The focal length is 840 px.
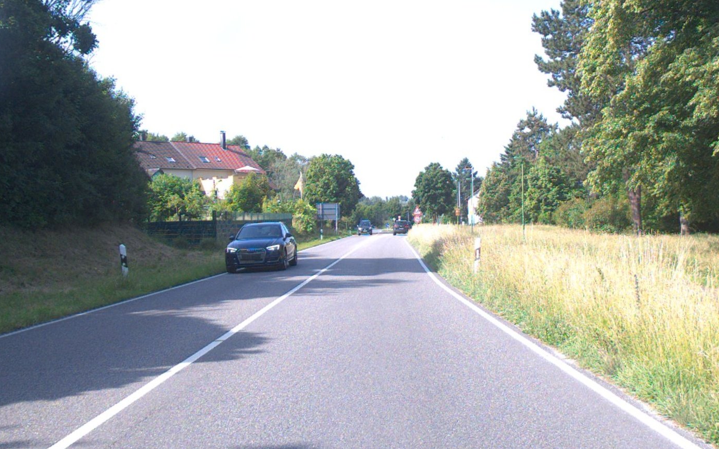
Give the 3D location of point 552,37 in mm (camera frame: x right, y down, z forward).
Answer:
(12510, -11554, 53877)

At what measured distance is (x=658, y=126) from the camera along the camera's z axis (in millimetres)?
29023

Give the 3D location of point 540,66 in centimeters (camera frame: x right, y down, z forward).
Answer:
(1170, -972, 5355)

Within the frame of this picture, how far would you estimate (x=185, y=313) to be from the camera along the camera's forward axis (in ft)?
45.9

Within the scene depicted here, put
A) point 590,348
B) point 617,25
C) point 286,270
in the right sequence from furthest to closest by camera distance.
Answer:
point 617,25, point 286,270, point 590,348

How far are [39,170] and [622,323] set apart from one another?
2132cm

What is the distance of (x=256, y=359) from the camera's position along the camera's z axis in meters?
8.97

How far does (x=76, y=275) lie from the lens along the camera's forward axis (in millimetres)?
23137

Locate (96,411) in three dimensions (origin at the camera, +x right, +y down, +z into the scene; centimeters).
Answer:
(-210, 143, 676)

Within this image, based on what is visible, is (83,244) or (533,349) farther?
(83,244)

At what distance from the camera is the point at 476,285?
16.6 m

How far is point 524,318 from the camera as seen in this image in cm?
1202

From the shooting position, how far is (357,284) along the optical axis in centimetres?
1906

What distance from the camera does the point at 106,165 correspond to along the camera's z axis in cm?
2981

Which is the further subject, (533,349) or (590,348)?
(533,349)

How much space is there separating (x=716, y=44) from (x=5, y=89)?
2106 centimetres

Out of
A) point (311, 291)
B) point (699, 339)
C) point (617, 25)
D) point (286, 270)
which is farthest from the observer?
point (617, 25)

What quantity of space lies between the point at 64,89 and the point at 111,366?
61.5 ft

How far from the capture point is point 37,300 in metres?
17.2

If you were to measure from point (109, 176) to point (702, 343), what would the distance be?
2582cm

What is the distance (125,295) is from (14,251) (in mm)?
6548

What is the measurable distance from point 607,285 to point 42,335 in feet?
25.3
